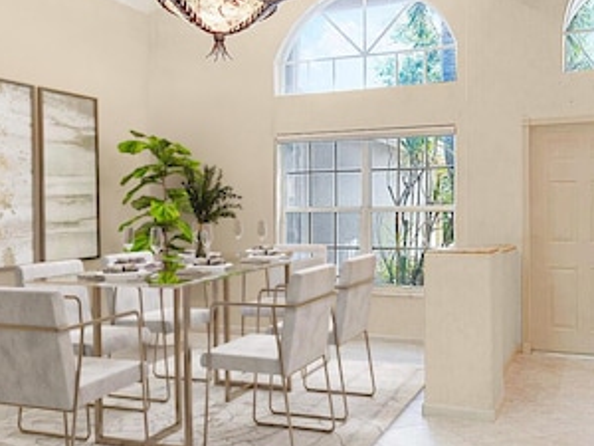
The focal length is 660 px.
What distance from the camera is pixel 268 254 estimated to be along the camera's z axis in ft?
15.0

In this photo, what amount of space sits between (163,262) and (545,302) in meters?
3.09

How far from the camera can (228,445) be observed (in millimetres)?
3412

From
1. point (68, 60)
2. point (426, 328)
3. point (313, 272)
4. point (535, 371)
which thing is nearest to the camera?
point (313, 272)

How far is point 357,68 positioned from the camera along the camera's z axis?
5993 millimetres

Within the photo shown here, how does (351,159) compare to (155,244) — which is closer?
(155,244)

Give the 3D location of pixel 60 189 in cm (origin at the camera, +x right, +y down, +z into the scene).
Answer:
(-189, -27, 557)

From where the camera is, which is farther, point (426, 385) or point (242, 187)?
point (242, 187)

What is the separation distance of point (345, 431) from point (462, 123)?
292 cm

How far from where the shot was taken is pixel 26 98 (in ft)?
17.3

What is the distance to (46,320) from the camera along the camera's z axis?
2676mm

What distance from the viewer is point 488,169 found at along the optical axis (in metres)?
5.27

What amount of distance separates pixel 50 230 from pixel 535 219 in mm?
3920

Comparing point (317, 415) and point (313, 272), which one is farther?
point (317, 415)

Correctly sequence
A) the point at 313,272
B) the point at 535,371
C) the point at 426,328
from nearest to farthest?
the point at 313,272, the point at 426,328, the point at 535,371

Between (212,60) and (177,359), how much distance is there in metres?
3.74

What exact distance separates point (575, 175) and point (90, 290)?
369cm

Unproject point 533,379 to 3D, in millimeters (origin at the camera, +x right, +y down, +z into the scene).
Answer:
(1669, 1099, 4463)

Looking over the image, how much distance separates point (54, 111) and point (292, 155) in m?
2.06

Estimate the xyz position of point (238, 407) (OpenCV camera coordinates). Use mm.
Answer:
(-340, 1120, 4063)

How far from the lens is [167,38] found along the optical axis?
6.60 meters

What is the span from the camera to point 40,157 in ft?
17.7

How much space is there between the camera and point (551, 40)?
5.03 metres
